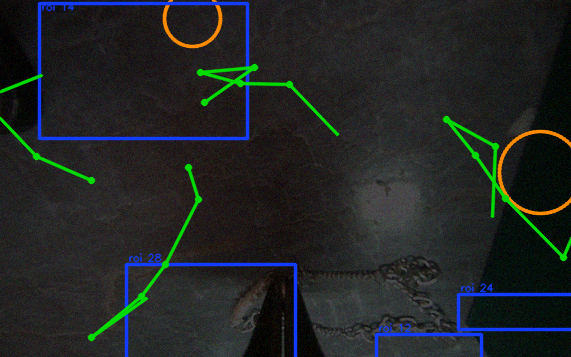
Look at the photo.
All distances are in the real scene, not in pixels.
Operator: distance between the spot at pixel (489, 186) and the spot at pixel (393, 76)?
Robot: 5.3 centimeters
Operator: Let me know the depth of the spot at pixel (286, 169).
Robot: 7.7 centimeters
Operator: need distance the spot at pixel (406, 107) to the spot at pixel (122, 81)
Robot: 9.7 centimeters
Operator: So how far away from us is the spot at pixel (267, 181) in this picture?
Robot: 7.9 centimeters
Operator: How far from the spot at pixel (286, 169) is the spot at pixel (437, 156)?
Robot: 5.3 centimeters
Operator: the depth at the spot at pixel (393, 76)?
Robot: 6.2 centimeters
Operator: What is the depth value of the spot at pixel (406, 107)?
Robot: 6.5 centimeters
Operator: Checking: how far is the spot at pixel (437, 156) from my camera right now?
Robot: 7.0 centimeters
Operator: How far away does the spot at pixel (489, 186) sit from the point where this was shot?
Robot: 7.2 centimeters
